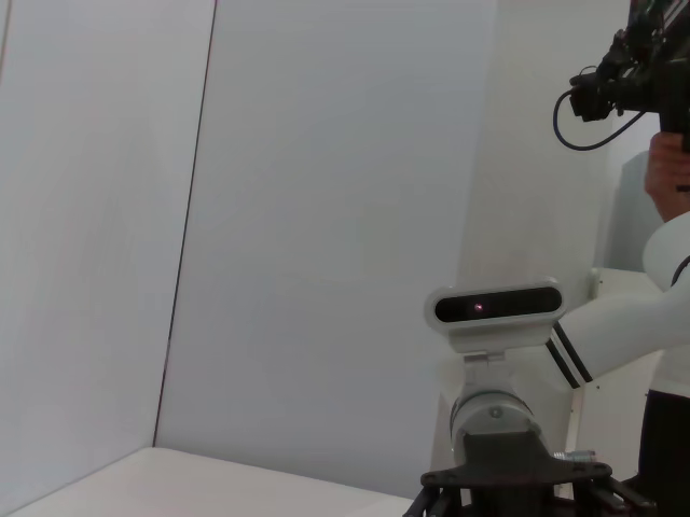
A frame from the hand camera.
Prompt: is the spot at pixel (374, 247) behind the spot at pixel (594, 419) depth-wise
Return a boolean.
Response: false

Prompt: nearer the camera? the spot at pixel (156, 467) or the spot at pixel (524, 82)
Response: the spot at pixel (156, 467)

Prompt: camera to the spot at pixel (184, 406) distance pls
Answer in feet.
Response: 2.9 ft

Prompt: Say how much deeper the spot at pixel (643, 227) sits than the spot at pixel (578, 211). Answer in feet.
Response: 1.7 ft

